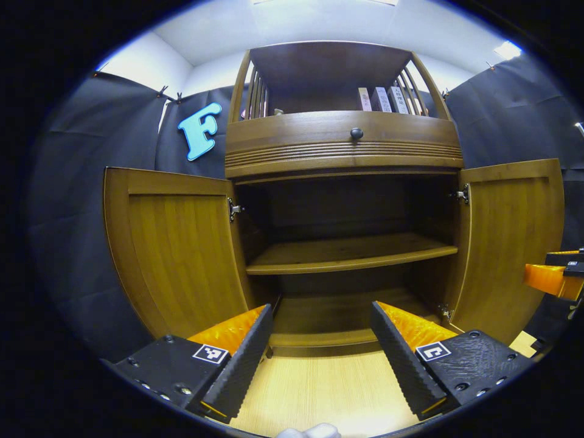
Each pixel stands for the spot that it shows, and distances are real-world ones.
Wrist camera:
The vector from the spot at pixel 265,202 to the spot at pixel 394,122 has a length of 49.9 centimetres.
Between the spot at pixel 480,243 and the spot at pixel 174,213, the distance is 55.8 centimetres.
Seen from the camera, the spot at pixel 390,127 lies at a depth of 33.2 centimetres.
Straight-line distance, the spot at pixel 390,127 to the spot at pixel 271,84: 58.1 centimetres.
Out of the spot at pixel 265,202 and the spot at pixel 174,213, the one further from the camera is the spot at pixel 265,202.
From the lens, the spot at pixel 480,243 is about 26.2 centimetres away.
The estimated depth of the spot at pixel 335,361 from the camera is 41.8 centimetres.
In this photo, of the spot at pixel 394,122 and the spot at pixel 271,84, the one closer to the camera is the spot at pixel 394,122.
